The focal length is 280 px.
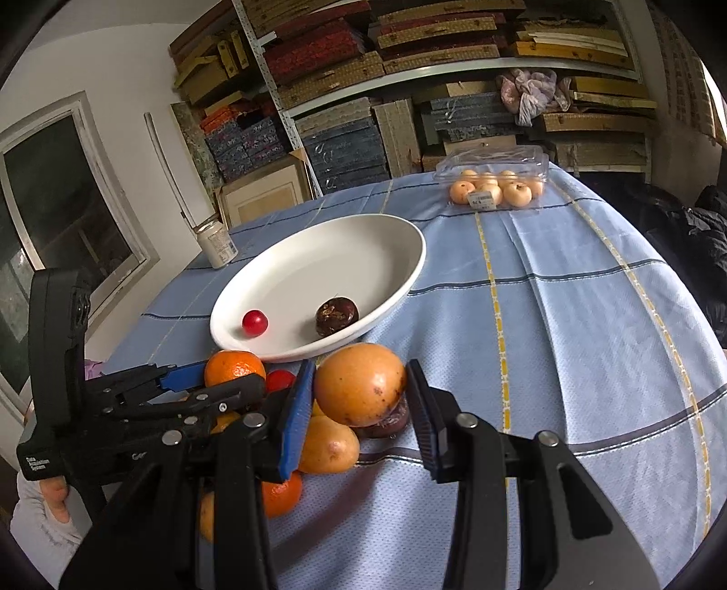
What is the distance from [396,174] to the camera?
1.286 meters

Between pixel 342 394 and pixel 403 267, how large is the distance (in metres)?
0.204

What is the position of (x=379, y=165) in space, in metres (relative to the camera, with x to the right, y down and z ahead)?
(0.099, -0.660, 1.270)

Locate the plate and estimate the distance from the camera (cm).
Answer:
[346,254], 36.4 cm

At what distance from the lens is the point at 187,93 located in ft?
3.695

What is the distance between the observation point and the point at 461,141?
3.457 feet

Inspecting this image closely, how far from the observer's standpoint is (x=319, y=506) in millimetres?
139

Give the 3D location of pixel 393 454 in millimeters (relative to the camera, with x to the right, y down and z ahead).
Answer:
(21, 94, 149)

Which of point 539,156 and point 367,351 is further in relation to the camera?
point 539,156

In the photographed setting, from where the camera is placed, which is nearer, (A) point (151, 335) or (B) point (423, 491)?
(B) point (423, 491)

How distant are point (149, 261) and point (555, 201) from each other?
5.499ft

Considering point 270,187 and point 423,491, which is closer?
point 423,491

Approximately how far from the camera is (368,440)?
16.6cm

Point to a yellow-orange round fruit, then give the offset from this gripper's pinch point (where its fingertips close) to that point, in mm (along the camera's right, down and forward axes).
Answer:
(359, 384), offset (-1, -4, -26)

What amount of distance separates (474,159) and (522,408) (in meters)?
0.378

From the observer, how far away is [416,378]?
0.103 m

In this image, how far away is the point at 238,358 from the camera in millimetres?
180

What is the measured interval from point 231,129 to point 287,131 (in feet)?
1.407

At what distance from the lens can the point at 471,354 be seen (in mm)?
194
